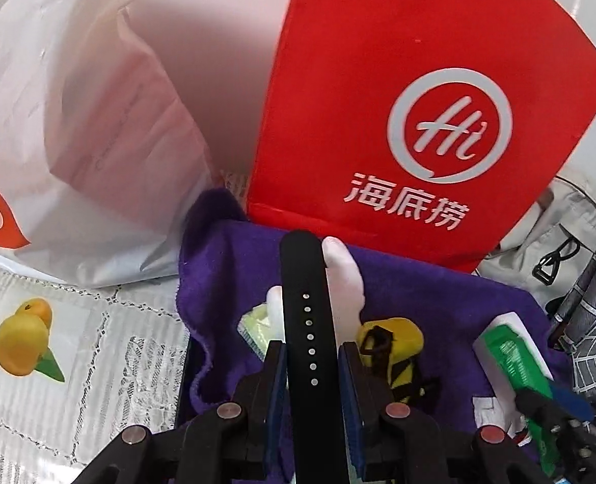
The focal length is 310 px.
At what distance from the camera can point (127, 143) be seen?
134 mm

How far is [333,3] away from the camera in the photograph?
0.124m

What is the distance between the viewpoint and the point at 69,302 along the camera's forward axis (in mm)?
190

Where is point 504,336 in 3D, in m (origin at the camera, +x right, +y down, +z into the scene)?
(0.139, 0.061, 0.171)

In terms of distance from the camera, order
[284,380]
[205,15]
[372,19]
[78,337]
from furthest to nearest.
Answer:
[205,15], [78,337], [372,19], [284,380]

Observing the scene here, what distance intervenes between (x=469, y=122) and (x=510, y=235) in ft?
0.553

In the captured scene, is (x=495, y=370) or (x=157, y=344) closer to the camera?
(x=157, y=344)

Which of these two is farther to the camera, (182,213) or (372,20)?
(182,213)

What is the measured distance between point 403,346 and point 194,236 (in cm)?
15.7

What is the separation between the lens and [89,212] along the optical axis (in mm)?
132

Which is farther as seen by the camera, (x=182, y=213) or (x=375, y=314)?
(x=375, y=314)

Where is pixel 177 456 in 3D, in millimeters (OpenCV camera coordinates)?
(-32, 54, 63)

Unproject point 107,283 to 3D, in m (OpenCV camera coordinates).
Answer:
(-0.134, 0.026, 0.190)

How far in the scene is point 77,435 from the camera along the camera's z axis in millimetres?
135

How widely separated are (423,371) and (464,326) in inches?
2.90

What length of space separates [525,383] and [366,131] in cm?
19.4

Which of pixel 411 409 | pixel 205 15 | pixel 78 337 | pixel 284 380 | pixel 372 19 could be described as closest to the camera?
pixel 411 409

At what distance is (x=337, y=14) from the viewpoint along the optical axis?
0.421ft

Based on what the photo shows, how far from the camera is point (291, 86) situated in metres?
0.163

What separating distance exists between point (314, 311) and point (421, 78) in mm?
138

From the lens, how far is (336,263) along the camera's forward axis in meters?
0.218

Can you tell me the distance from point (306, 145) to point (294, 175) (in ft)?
0.084

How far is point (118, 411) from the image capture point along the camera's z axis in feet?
0.512
